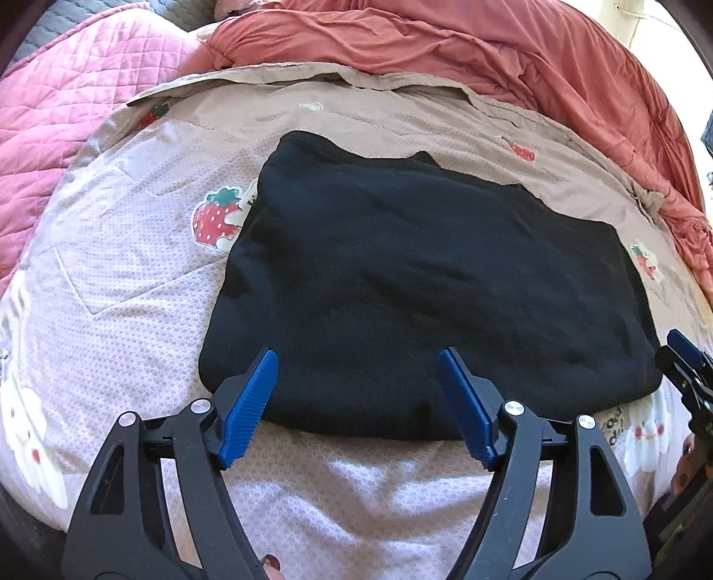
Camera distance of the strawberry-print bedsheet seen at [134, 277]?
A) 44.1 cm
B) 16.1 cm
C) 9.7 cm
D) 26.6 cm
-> B
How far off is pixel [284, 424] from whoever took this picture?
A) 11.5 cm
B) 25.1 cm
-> A
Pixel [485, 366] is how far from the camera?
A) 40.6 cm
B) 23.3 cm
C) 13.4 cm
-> C
